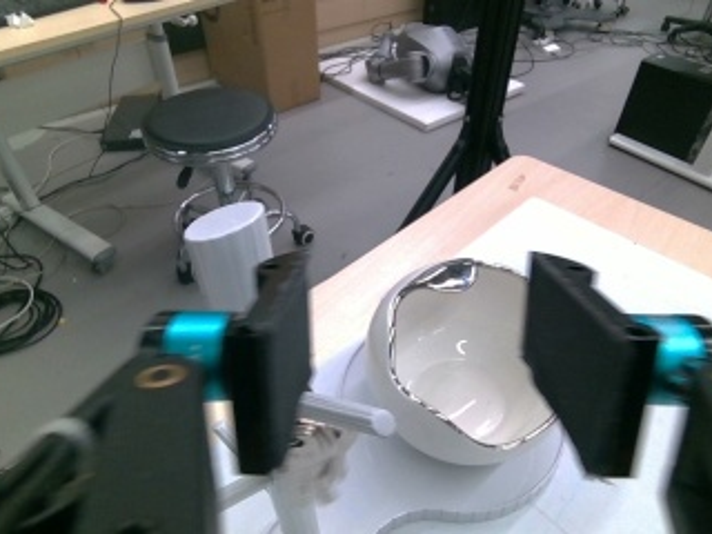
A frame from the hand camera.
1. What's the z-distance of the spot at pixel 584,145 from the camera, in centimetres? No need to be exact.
198 cm
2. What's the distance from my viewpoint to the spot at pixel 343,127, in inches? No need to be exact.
82 in
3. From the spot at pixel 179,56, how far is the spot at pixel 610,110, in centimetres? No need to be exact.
206 cm
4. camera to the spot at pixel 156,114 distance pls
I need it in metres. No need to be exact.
1.16 m
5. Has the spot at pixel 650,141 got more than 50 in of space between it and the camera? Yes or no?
yes
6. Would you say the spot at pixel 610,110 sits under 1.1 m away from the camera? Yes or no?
no
